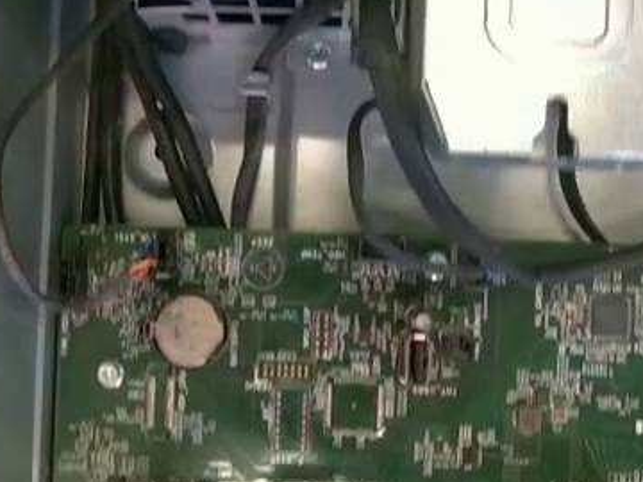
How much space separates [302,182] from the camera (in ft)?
0.736

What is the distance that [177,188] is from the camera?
220mm

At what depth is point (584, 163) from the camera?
0.133m

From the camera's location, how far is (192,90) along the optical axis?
0.751 ft

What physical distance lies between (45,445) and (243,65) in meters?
0.131

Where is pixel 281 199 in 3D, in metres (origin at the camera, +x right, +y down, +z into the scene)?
(-0.013, -0.013, 0.224)

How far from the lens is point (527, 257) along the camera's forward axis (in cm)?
20.5

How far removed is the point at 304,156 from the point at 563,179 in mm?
79

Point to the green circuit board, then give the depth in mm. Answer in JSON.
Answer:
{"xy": [354, 407], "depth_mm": 206}

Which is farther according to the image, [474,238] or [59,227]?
[59,227]

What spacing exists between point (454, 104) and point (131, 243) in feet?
0.382

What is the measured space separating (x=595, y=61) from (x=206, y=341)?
0.411ft

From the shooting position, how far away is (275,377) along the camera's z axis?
207 mm

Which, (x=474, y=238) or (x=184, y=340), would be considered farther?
(x=184, y=340)

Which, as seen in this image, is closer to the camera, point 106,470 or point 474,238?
point 474,238

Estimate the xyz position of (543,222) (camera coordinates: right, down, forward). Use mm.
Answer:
(69, -6, 222)

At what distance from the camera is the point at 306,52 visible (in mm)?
223

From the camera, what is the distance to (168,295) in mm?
208
